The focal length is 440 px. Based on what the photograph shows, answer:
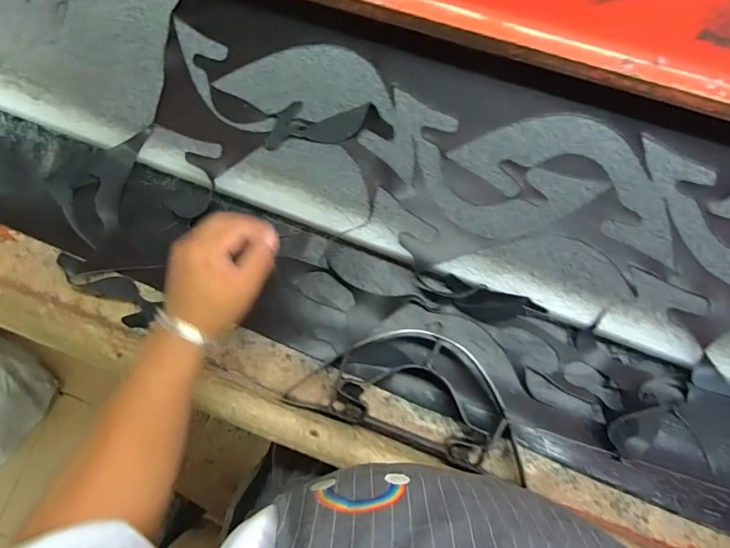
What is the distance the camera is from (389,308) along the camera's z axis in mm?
510

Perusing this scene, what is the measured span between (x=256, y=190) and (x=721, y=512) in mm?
591

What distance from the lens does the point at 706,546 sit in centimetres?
44.0

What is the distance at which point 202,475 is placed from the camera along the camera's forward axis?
1312mm

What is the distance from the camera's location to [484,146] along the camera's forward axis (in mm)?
506

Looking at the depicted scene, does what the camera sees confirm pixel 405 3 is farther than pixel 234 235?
Yes

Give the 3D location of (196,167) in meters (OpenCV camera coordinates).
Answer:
(-0.196, -0.123, 0.510)

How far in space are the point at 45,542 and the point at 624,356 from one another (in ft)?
1.781

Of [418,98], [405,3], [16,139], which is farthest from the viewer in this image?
[16,139]

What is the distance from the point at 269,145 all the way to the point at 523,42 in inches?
11.62

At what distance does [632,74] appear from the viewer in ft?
1.432

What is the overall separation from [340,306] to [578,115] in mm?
354

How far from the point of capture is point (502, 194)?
19.54 inches

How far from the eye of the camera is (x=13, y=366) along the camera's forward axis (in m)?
1.364

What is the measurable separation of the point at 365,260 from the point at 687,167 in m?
0.373

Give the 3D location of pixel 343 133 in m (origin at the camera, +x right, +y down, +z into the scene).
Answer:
(-0.025, -0.163, 0.510)

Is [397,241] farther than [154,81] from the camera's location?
No

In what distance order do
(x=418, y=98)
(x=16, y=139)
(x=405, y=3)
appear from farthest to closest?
(x=16, y=139) → (x=418, y=98) → (x=405, y=3)

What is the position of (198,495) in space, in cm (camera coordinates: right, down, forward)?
(-50.0, 66.2, 130.9)

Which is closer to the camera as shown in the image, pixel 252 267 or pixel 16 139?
pixel 252 267

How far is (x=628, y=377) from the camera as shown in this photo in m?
0.471

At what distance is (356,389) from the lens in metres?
0.473

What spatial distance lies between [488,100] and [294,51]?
24.2 cm
